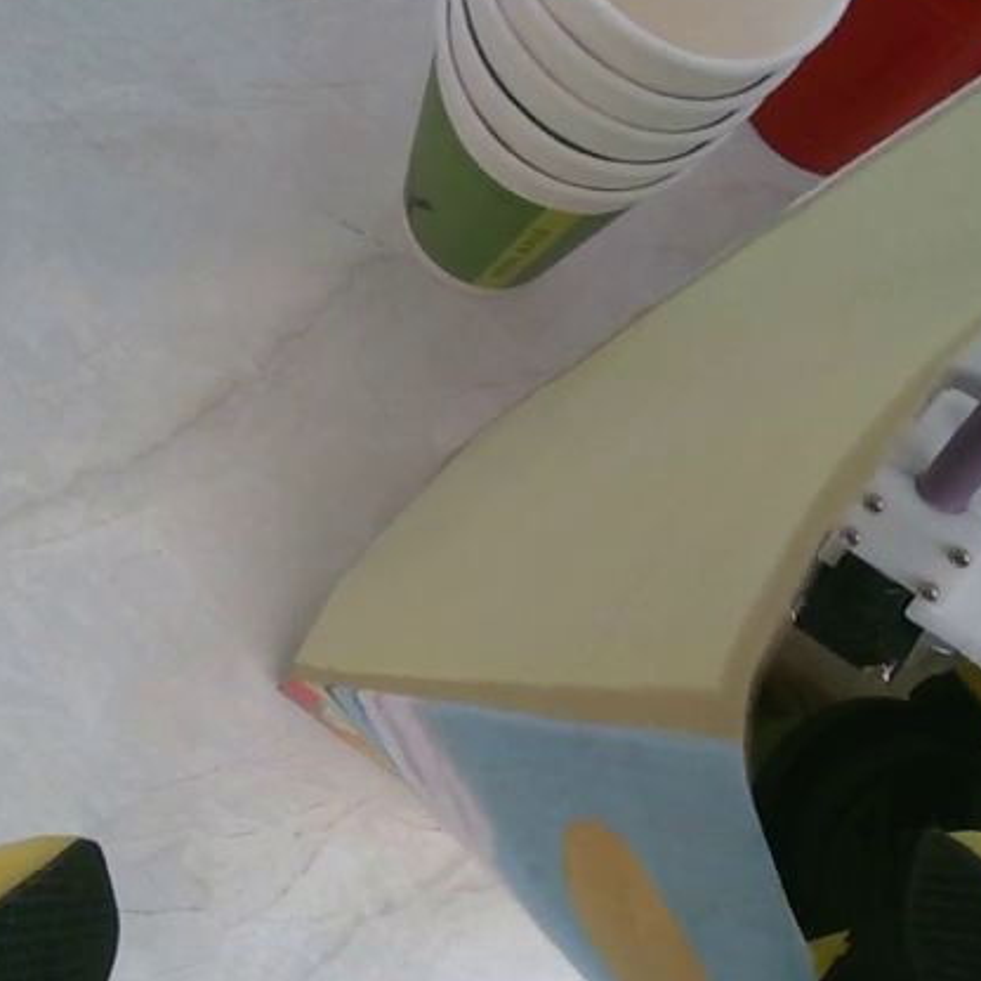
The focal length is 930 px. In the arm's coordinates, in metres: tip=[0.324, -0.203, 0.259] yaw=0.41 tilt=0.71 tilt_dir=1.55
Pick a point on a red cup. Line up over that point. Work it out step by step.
Red cup: at (923, 29)
Where the gripper would land: (270, 755)
Gap right in the picture ≈ 0.210 m
Gap up in the picture ≈ 0.255 m
Picture right, in the arm's axes = (cos(yaw), sin(yaw)) = (cos(0.41), sin(0.41)) = (0.917, 0.399)
Picture up, in the arm's axes = (-sin(yaw), cos(yaw)) = (-0.399, 0.917)
Move = gap right × picture right + gap up × picture up = 0.210 × (0.917, 0.399) + 0.255 × (-0.399, 0.917) = (0.091, 0.318) m
New position = tip + move = (0.324, -0.203) + (0.091, 0.318) = (0.415, 0.115) m
Length of the move = √(0.091² + 0.318²) = 0.331 m
Lined up before the move (within 0.02 m)? 0.331 ≥ 0.02, so no
